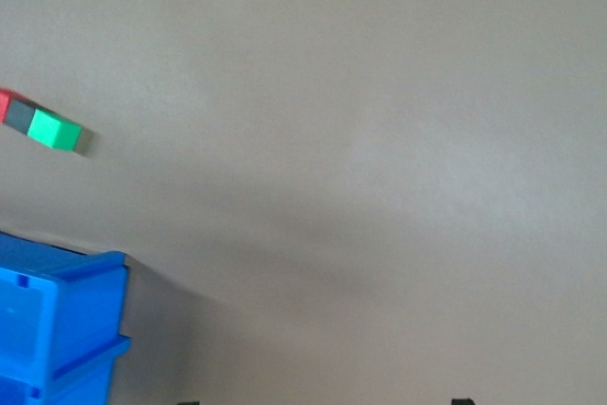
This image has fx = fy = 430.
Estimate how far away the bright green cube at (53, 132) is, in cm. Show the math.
Actual size: about 3.9 cm
Endpoints: (48, 146), (60, 116)
Apparent size = sqrt((60 - 48)^2 + (146 - 116)^2) = 32 px
Distance = focal length * actual size / apparent size = 430 * 3.9 / 32 = 52.4 cm
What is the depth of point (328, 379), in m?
0.560
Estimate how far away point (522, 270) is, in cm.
51.2
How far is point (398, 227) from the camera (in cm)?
52.2
